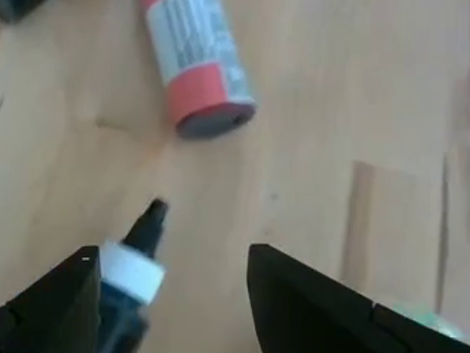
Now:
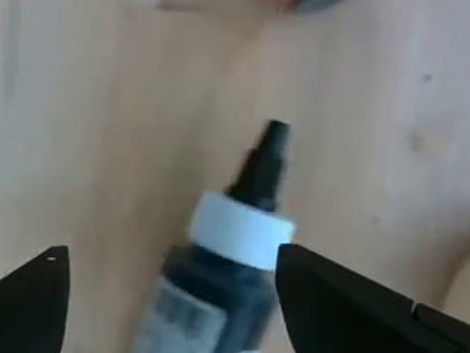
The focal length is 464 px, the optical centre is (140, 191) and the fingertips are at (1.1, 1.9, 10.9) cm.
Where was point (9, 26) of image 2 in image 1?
out of view
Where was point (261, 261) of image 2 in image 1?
[138, 293]
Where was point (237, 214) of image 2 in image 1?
[126, 257]
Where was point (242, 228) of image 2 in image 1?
[129, 268]
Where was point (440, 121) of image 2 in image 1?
[282, 229]
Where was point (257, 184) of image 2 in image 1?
[141, 240]
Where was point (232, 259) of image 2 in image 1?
[118, 289]
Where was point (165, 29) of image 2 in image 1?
[97, 139]
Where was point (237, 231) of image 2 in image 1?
[125, 269]
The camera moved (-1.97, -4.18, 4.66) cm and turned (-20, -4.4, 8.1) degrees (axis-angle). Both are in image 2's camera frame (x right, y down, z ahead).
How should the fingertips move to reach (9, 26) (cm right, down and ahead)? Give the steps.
Match in image 1: out of view, so can't triangulate
Depth by eye ≈ 14.6 cm
Right of the camera = (x - centre x) * depth / focal length = (9 - 140) * 14.6 / 464 = -4.1 cm
Down from the camera = (y - centre y) * depth / focal length = (26 - 191) * 14.6 / 464 = -5.2 cm
From the fingertips = (right, down, depth) - fingertips = (-4.1, -5.2, 14.6) - (1.1, 1.9, 10.9) = (-5.2, -7.1, 3.7) cm
Is that point where the fingertips would close? no
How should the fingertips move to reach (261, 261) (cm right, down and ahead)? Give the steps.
Match in image 1: (138, 293)
Lens distortion: small
Without the rotation = (138, 293) rotated by (20, 4.4, -8.1) degrees = (176, 126)
Shift in y = 126 - 261 = -135 px
Pixels from centre = 126 - 191 = -65 px
Depth = (focal length * move down - pixels from centre * move ahead) / shift = (464 * (-4.18) - (-65) * 4.66) / (-135) = (-1939.52 - (-302.9)) / (-135) = -1636.62 / (-135) = 12.1 cm
Right of the camera = (x - centre x) * depth / focal length = (261 - 140) * 12.1 / 464 = 3.2 cm
Down from the camera = (y - centre y) * depth / focal length = (261 - 191) * 12.1 / 464 = 1.8 cm
From the fingertips = (right, down, depth) - fingertips = (3.2, 1.8, 12.1) - (1.1, 1.9, 10.9) = (2.1, -0.1, 1.2) cm
Is that point where the fingertips would close? maybe
